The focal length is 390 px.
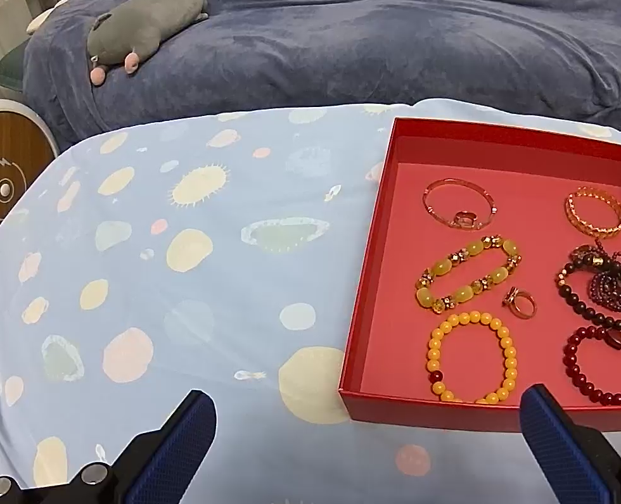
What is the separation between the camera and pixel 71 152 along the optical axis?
54.1 cm

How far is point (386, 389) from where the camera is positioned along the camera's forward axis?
21.3 centimetres

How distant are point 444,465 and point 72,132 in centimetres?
124.3

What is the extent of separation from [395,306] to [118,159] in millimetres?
421

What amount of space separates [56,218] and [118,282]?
0.20 metres

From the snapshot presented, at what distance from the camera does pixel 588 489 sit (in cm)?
5.5

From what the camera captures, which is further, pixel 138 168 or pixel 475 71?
pixel 475 71

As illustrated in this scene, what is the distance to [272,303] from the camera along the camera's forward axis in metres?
0.27

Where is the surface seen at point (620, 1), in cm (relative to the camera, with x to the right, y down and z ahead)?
(86.0, -77.4, 68.6)

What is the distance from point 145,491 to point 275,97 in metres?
0.87

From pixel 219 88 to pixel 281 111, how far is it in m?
0.48

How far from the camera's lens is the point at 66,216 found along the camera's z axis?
41.2 cm

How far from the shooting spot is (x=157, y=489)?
7.4 cm

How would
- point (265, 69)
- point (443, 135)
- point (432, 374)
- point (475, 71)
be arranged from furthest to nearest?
point (265, 69) > point (475, 71) > point (443, 135) > point (432, 374)

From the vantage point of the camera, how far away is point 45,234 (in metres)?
0.40

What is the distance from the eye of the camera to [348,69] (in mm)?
771

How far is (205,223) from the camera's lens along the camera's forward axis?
1.130ft

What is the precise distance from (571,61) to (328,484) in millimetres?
901

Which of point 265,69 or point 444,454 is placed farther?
point 265,69

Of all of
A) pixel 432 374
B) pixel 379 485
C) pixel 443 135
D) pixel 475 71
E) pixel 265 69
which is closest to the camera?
pixel 379 485

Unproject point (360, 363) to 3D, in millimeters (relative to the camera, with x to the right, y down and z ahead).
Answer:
(28, 63, 214)

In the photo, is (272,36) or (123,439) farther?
(272,36)

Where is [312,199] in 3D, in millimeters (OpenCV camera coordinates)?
(1, -45, 337)
